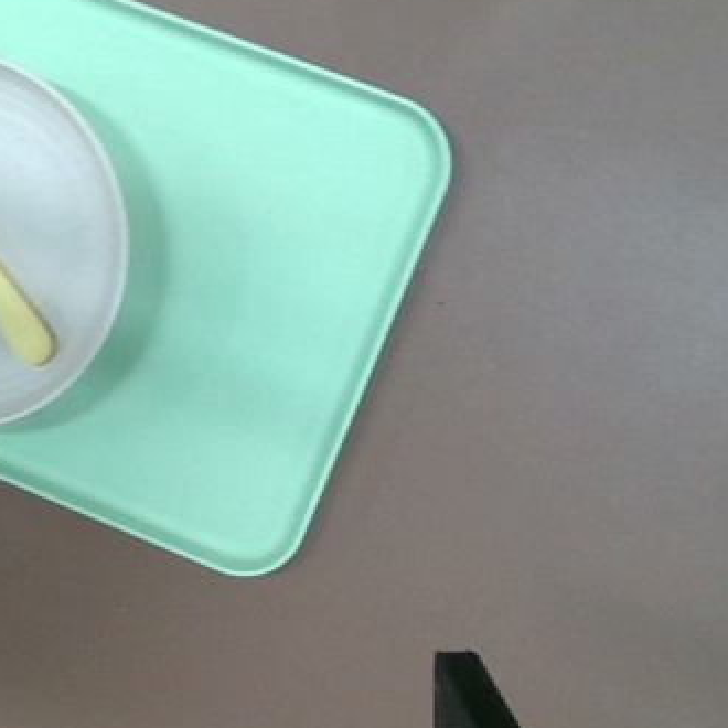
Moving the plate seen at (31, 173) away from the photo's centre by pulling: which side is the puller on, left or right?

left

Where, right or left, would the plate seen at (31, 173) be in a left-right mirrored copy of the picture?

right

